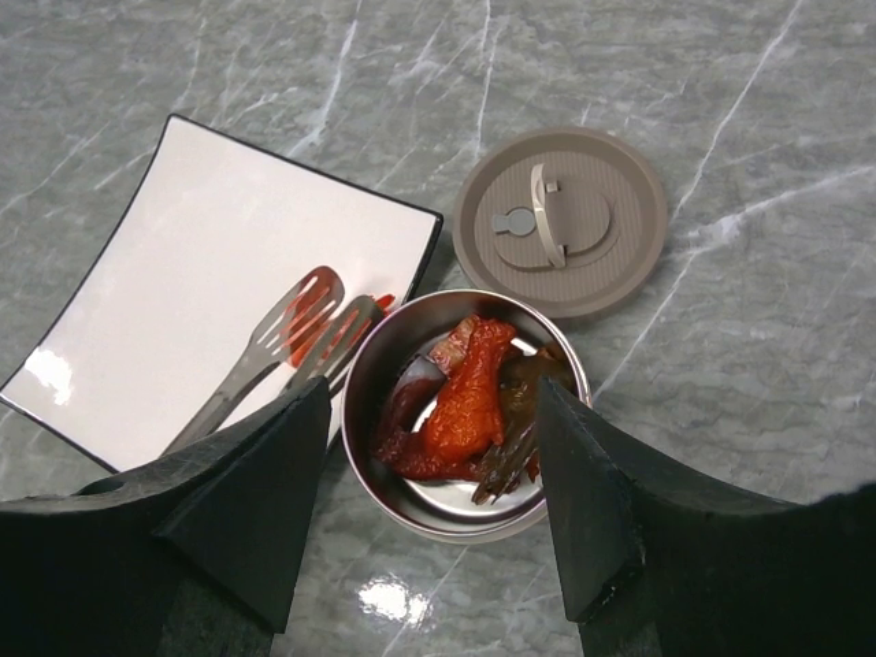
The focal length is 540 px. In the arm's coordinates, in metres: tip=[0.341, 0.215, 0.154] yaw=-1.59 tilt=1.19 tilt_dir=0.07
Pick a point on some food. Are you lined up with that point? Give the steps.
Food: pixel (475, 438)
Spot straight below the gripper: (486, 430)
Offset right in the picture ≈ -0.005 m
Offset up in the picture ≈ -0.004 m
Picture right, in the arm's axes = (cos(yaw), sin(yaw)) = (cos(-1.59), sin(-1.59)) = (-0.019, -1.000)
Picture up, in the arm's axes = (-sin(yaw), cos(yaw)) = (1.000, -0.019)
Move = offset right × picture right + offset up × picture up = -0.005 × (-0.019, -1.000) + (-0.004) × (1.000, -0.019) = (-0.004, 0.005) m
Target = tip + move = (0.341, 0.215) + (-0.004, 0.005) = (0.337, 0.220) m
Distance to move = √((-0.004)² + 0.005²) = 0.006 m
Lined up (within 0.02 m)? 0.006 < 0.02, so yes
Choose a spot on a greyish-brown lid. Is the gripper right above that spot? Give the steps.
Greyish-brown lid: pixel (561, 222)
Spot straight below the gripper: (486, 430)
Offset right in the picture ≈ 0.038 m
Offset up in the picture ≈ 0.114 m
Picture right, in the arm's axes = (cos(yaw), sin(yaw)) = (cos(-1.59), sin(-1.59)) = (-0.019, -1.000)
Picture up, in the arm's axes = (-sin(yaw), cos(yaw)) = (1.000, -0.019)
Move = offset right × picture right + offset up × picture up = 0.038 × (-0.019, -1.000) + 0.114 × (1.000, -0.019) = (0.113, -0.040) m
Target = tip + move = (0.341, 0.215) + (0.113, -0.040) = (0.454, 0.175) m
Distance to move = √(0.113² + (-0.040)²) = 0.120 m
Lined up (within 0.02 m)? 0.120 ≥ 0.02, so no
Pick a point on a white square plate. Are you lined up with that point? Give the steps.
White square plate: pixel (226, 222)
Spot straight below the gripper: (486, 430)
Offset right in the picture ≈ -0.170 m
Offset up in the picture ≈ 0.137 m
Picture right, in the arm's axes = (cos(yaw), sin(yaw)) = (cos(-1.59), sin(-1.59)) = (-0.019, -1.000)
Picture up, in the arm's axes = (-sin(yaw), cos(yaw)) = (1.000, -0.019)
Move = offset right × picture right + offset up × picture up = -0.170 × (-0.019, -1.000) + 0.137 × (1.000, -0.019) = (0.140, 0.167) m
Target = tip + move = (0.341, 0.215) + (0.140, 0.167) = (0.481, 0.382) m
Distance to move = √(0.140² + 0.167²) = 0.218 m
Lined up (within 0.02 m)? 0.218 ≥ 0.02, so no
